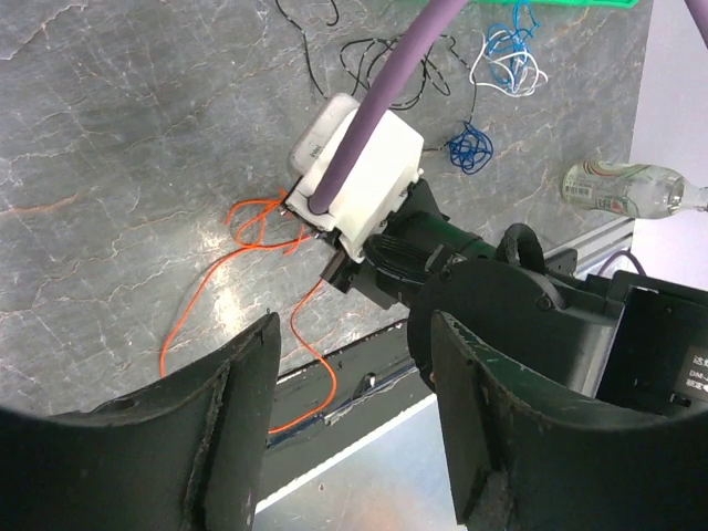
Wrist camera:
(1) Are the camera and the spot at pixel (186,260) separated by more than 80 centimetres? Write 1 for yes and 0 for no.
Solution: 0
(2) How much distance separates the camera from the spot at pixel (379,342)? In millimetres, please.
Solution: 447 millimetres.
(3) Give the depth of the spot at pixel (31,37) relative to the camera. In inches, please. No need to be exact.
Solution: 9 inches.
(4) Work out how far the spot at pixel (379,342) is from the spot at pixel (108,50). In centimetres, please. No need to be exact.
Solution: 33 centimetres.
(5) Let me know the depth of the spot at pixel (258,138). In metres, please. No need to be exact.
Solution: 0.31 metres.
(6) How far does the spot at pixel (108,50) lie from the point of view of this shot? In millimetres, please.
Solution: 248 millimetres.
